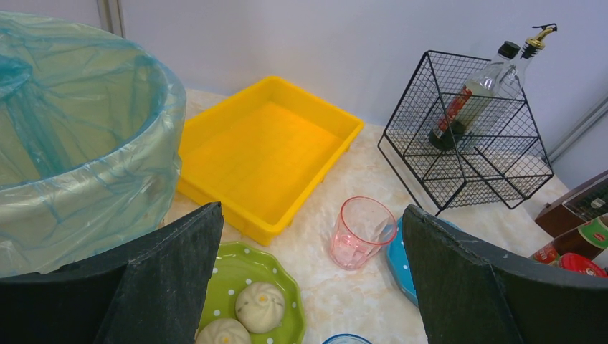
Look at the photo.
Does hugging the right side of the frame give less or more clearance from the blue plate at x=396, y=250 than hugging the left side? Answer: Less.
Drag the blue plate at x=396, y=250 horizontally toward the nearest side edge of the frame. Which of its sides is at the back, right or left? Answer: Left.
